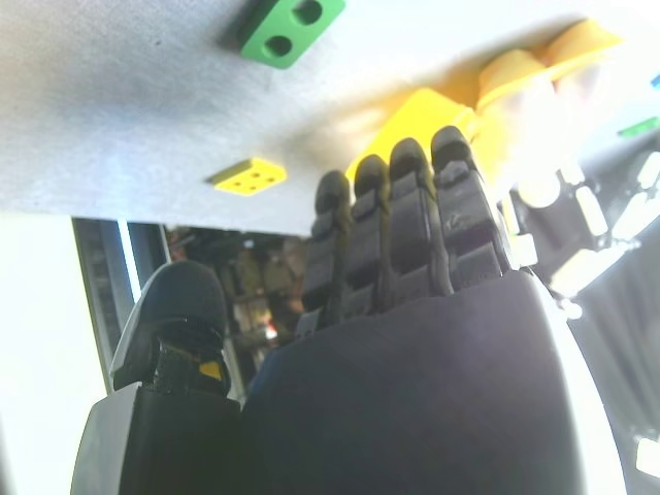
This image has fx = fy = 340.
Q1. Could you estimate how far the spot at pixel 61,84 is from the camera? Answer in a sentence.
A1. It's roughly 13.8 centimetres from the lens.

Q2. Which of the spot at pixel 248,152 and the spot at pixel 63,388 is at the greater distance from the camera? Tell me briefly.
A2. The spot at pixel 63,388, I'd say.

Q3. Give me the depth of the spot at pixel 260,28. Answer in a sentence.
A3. It's 13.2 centimetres away.

